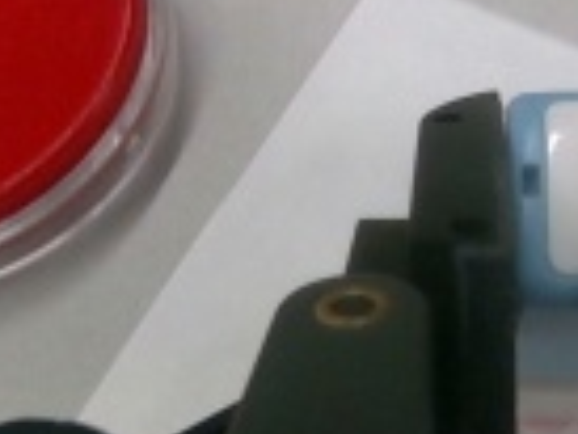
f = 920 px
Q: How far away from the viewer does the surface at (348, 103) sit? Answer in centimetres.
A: 15.9 cm
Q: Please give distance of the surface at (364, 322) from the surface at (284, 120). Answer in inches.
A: 3.4 in
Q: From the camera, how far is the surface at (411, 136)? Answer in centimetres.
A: 15.4 cm
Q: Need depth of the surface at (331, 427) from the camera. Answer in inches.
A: 2.6 in
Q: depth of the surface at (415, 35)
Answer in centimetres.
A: 16.3 cm
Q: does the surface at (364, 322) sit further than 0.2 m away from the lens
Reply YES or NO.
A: NO
